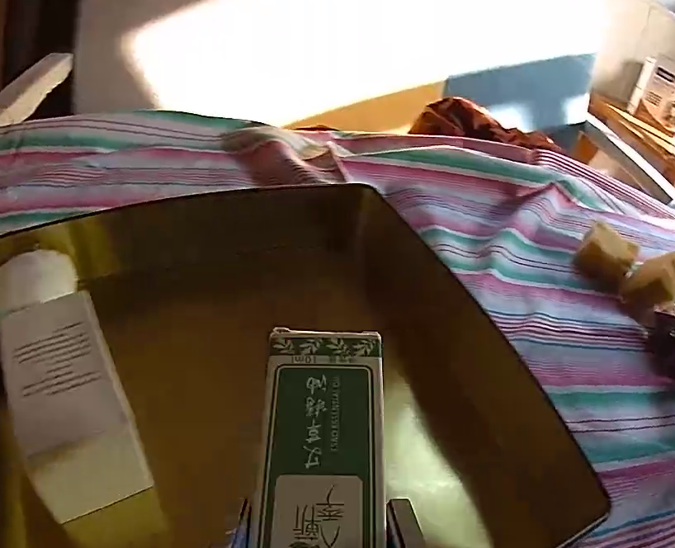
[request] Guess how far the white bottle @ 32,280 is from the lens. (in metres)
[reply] about 0.256 m
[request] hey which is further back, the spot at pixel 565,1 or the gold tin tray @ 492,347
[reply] the spot at pixel 565,1
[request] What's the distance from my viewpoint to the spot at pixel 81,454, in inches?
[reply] about 6.8 in
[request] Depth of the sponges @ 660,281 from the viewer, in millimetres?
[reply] about 402 mm
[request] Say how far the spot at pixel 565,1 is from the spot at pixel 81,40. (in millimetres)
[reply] about 1038 mm
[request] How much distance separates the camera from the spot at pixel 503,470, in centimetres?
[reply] about 25.5 cm
